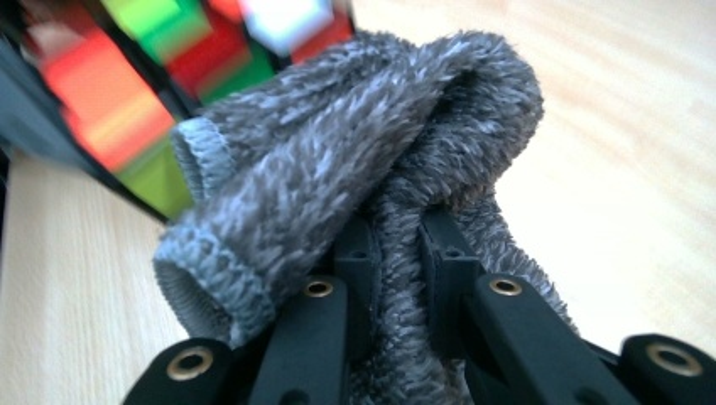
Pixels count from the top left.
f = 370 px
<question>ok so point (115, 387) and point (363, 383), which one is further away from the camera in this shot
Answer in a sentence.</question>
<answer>Point (115, 387) is further away.</answer>
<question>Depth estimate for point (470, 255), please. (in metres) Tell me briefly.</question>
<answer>Maybe 0.074m.</answer>
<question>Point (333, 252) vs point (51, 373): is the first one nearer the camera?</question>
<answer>yes</answer>
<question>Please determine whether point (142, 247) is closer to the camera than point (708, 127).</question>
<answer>yes</answer>
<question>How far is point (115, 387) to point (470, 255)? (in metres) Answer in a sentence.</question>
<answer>My estimate is 0.164m.</answer>
